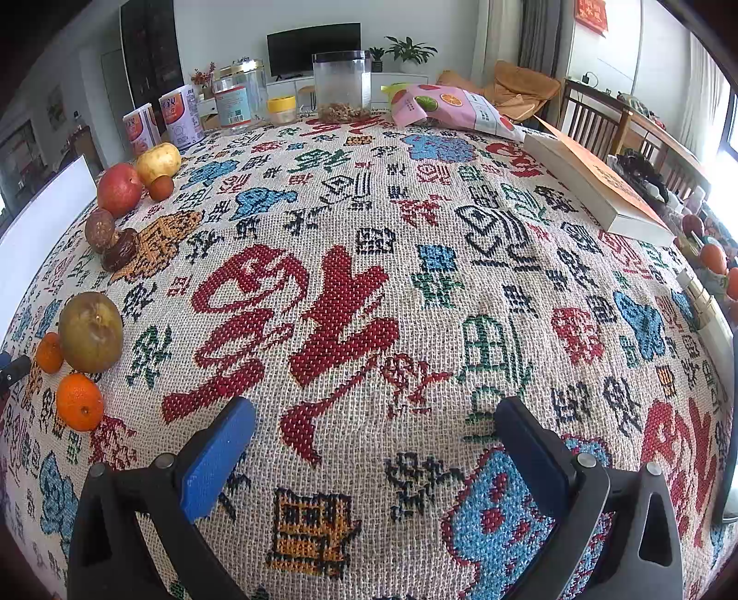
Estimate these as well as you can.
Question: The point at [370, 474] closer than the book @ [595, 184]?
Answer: Yes

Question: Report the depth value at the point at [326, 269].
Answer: It's about 15.7 centimetres away.

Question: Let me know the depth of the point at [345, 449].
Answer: Approximately 10.0 centimetres.

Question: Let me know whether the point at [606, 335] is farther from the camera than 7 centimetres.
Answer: Yes

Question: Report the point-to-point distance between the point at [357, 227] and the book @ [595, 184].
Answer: Just about 24.5 centimetres.

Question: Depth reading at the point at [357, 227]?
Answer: Roughly 17.0 centimetres from the viewpoint.

